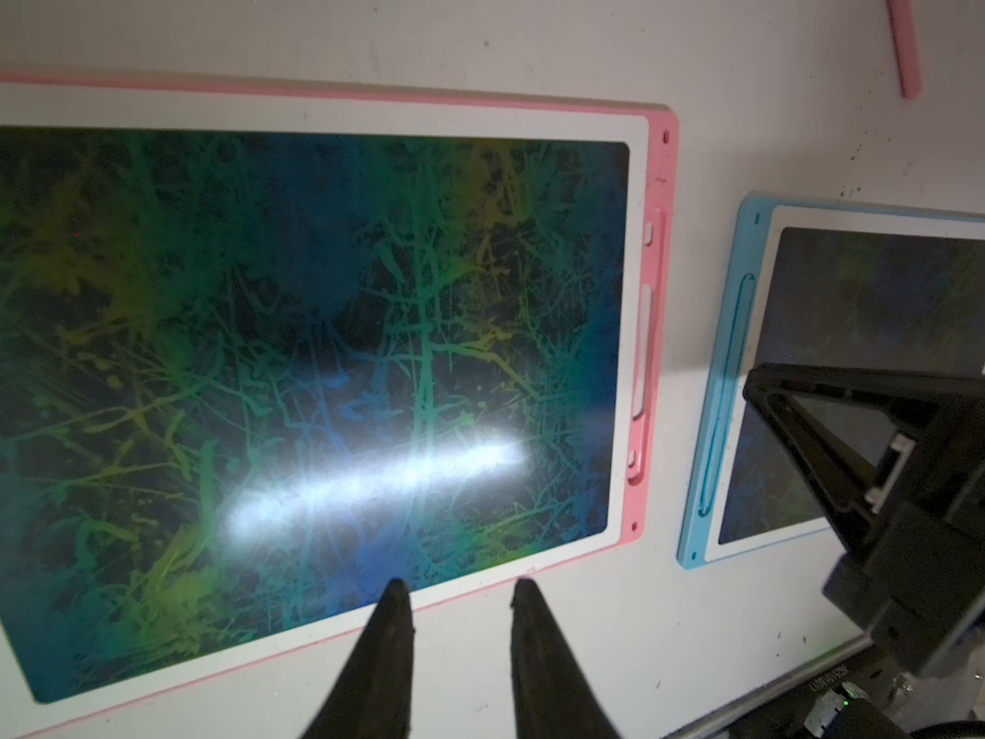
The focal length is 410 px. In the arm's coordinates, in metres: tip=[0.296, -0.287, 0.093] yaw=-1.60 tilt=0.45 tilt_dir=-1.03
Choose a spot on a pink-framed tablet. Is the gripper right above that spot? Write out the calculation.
Pink-framed tablet: at (270, 329)
Spot straight below the gripper: (391, 460)
Offset right in the picture: about -0.038 m
Offset up in the picture: about 0.050 m
Picture right, in the arm's axes = (cos(yaw), sin(yaw)) = (cos(-1.60), sin(-1.60)) = (-0.029, -1.000)
Picture up, in the arm's axes = (-sin(yaw), cos(yaw)) = (1.000, -0.029)
Move = offset right * picture right + offset up * picture up = -0.038 * (-0.029, -1.000) + 0.050 * (1.000, -0.029) = (0.051, 0.037) m
Target = tip + move = (0.296, -0.287) + (0.051, 0.037) = (0.347, -0.250) m
Length of the move = sqrt(0.051^2 + 0.037^2) = 0.063 m
Lined up (within 0.02 m)? 0.063 >= 0.02, so no
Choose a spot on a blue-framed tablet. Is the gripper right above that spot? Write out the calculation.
Blue-framed tablet: at (853, 286)
Spot straight below the gripper: (391, 460)
Offset right in the picture: about 0.258 m
Offset up in the picture: about 0.058 m
Picture right, in the arm's axes = (cos(yaw), sin(yaw)) = (cos(-1.60), sin(-1.60)) = (-0.029, -1.000)
Picture up, in the arm's axes = (-sin(yaw), cos(yaw)) = (1.000, -0.029)
Move = offset right * picture right + offset up * picture up = 0.258 * (-0.029, -1.000) + 0.058 * (1.000, -0.029) = (0.051, -0.260) m
Target = tip + move = (0.296, -0.287) + (0.051, -0.260) = (0.347, -0.547) m
Length of the move = sqrt(0.051^2 + (-0.260)^2) = 0.265 m
Lined up (within 0.02 m)? 0.265 >= 0.02, so no
